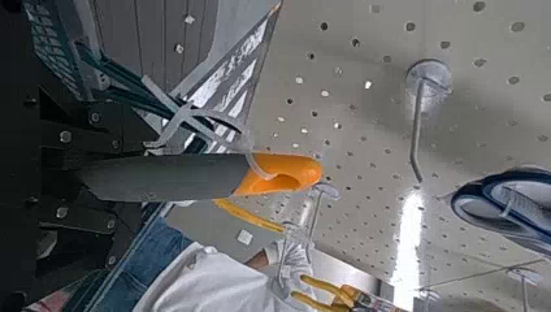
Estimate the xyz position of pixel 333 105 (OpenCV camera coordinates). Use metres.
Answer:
(0.056, -0.053, 0.282)

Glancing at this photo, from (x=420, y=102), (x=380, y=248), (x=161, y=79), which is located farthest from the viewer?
(x=161, y=79)

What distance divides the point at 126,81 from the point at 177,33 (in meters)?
0.465

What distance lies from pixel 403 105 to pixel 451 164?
3.41 inches

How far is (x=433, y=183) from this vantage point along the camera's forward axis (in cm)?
31.0

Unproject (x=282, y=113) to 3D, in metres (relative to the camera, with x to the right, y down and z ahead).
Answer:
(0.006, -0.051, 0.314)

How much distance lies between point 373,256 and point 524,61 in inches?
14.50

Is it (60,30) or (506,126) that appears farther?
(506,126)

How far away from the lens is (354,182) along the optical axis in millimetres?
355

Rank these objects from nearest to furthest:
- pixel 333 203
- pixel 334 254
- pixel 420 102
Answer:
pixel 420 102
pixel 333 203
pixel 334 254

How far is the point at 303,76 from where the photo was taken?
26.8 cm

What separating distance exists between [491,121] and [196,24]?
0.657 metres

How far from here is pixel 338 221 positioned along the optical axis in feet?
1.440

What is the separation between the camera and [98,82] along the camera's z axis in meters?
0.244

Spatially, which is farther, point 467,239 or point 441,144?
point 467,239

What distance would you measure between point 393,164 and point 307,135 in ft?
0.327

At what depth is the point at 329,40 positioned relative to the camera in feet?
0.772

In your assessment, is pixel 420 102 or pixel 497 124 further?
pixel 497 124

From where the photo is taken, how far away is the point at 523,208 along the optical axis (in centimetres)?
18.4

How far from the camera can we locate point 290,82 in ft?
0.916

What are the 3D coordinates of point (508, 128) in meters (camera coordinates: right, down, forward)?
(0.194, -0.026, 0.235)

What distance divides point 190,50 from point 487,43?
26.70 inches

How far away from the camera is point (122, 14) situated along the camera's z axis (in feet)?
1.513
